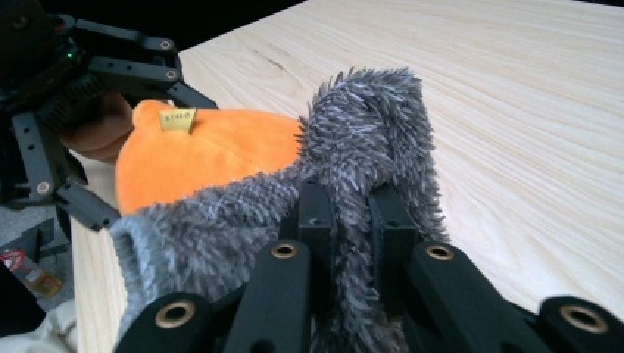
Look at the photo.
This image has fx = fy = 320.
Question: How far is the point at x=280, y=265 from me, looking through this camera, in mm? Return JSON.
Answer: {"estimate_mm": 65}

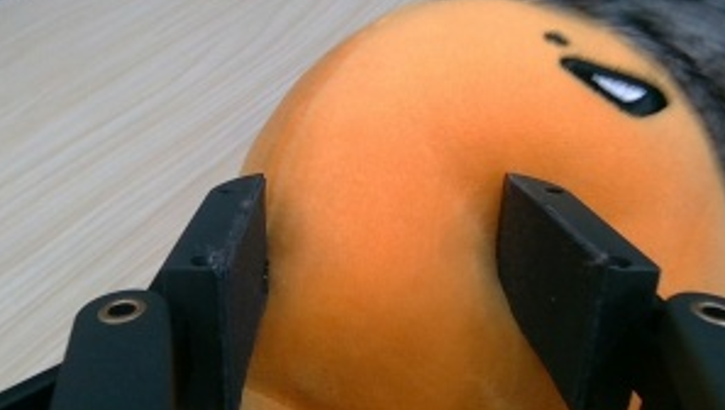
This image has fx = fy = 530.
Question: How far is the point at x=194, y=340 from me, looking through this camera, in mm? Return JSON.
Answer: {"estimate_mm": 71}

